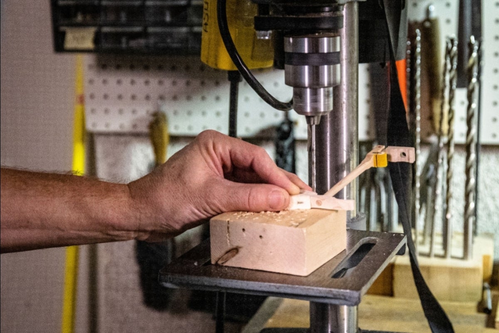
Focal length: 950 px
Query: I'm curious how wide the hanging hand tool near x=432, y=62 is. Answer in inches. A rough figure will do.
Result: About 1 in.
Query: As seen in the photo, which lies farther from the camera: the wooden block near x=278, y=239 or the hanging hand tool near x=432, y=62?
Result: The hanging hand tool is further away.
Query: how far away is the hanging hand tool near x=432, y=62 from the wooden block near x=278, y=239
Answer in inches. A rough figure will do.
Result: 22 in
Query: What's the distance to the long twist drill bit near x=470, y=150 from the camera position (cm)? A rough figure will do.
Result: It's about 125 cm away.
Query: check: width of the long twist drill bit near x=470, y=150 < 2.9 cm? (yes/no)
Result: Yes
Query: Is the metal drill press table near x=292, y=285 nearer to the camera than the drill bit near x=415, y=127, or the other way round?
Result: The nearer one is the metal drill press table.
